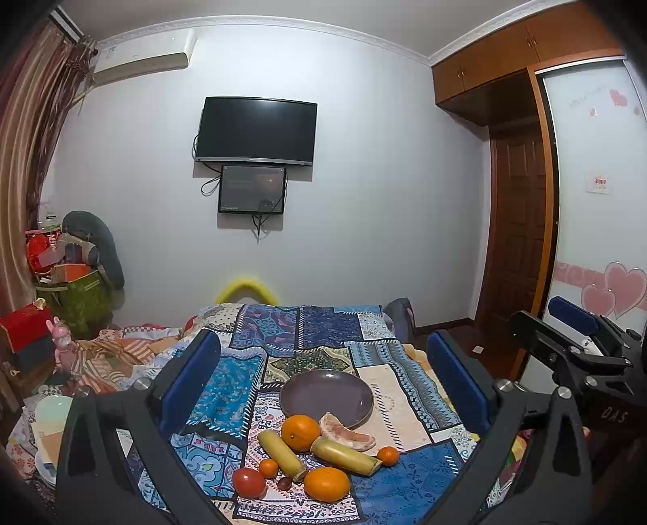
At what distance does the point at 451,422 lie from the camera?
38.3cm

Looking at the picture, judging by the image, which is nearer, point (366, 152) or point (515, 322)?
point (515, 322)

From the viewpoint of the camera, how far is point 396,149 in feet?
5.460

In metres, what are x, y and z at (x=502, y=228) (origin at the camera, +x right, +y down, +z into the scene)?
(1.614, -0.290, 1.818)

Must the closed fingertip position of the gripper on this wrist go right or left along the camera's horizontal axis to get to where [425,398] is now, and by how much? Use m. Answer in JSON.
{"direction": "right", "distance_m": 0.232}

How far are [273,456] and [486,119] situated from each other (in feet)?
8.725

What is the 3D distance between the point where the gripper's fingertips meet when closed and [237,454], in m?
0.354

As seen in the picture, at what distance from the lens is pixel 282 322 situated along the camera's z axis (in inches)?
32.36

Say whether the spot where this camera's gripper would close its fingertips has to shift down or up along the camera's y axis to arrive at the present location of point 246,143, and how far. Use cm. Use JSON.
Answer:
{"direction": "up", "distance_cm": 73.3}

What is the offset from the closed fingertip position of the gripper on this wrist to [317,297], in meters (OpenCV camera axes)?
(-0.045, 0.215, 1.558)

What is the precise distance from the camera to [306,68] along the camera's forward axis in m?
1.374

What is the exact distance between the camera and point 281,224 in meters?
1.540

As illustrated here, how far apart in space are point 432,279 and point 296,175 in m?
1.366

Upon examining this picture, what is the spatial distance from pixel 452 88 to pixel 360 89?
0.789m

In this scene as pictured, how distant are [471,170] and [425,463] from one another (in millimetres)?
2334

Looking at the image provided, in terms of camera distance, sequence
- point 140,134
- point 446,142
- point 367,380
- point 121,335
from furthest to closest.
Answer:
point 446,142, point 140,134, point 121,335, point 367,380

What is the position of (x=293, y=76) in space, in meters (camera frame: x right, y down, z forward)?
(-0.210, -1.265, 1.365)

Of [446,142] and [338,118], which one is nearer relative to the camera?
[338,118]

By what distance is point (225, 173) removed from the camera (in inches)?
51.93

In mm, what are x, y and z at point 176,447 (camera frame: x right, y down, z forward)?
(-254, 324, 279)

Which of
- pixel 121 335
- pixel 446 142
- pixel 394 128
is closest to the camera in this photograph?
pixel 121 335

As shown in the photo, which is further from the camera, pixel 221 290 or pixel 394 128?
pixel 394 128

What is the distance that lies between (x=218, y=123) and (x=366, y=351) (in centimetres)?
145.0

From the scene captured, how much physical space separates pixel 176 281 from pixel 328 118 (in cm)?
147.0

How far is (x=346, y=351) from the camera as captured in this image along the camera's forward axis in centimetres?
69.7

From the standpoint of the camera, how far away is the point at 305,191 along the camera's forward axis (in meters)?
1.545

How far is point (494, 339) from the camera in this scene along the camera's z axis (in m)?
1.836
